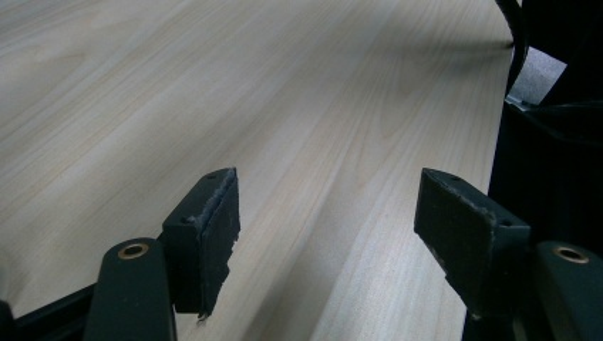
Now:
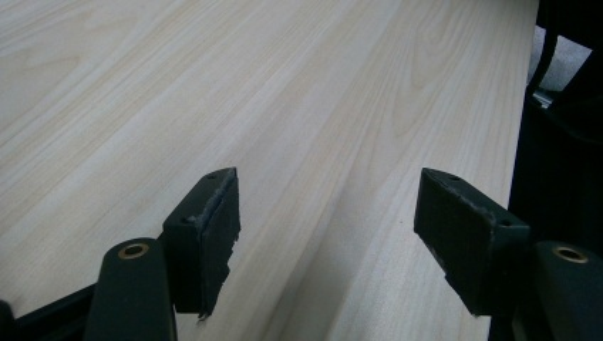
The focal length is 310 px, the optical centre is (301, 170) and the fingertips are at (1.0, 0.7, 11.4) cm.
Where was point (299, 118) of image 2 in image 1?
[293, 117]
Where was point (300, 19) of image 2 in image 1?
[296, 26]
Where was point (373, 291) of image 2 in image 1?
[355, 291]
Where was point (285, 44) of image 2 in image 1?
[281, 49]
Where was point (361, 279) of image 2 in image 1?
[345, 278]
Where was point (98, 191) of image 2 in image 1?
[102, 179]
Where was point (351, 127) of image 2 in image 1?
[342, 127]
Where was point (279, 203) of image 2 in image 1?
[272, 196]
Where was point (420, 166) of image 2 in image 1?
[406, 166]
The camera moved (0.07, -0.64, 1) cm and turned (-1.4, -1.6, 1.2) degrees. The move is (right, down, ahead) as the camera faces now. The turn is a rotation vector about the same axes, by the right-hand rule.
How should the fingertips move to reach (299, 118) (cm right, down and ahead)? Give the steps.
Same point in image 1: (293, 117)
Lens distortion: small
Corrected for the turn = (293, 117) rotated by (1.4, 1.6, -1.2) degrees = (300, 109)
Shift in y = 109 - 118 = -9 px, too small to triangulate
Depth by eye ≈ 16.8 cm
Right of the camera = (x - centre x) × depth / focal length = (299 - 301) × 16.8 / 310 = -0.1 cm
Down from the camera = (y - centre y) × depth / focal length = (118 - 170) × 16.8 / 310 = -2.8 cm
Offset = (right, down, depth) - fingertips = (-0.1, -2.8, 16.8) - (1.0, 0.7, 11.4) = (-1.1, -3.5, 5.4) cm
Is that point where the fingertips would close? no
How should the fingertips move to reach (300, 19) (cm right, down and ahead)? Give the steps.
Same point in image 1: (296, 26)
Lens distortion: small
Corrected for the turn = (296, 26) rotated by (1.4, 1.6, -1.2) degrees = (302, 17)
Shift in x = 302 - 300 = 2 px, too small to triangulate
Depth by eye ≈ 20.6 cm
Right of the camera ≈ -0.1 cm
Down from the camera ≈ -10.2 cm
Offset = (right, down, depth) - fingertips = (-0.1, -10.2, 20.6) - (1.0, 0.7, 11.4) = (-1.1, -10.9, 9.2) cm
Is that point where the fingertips would close? no
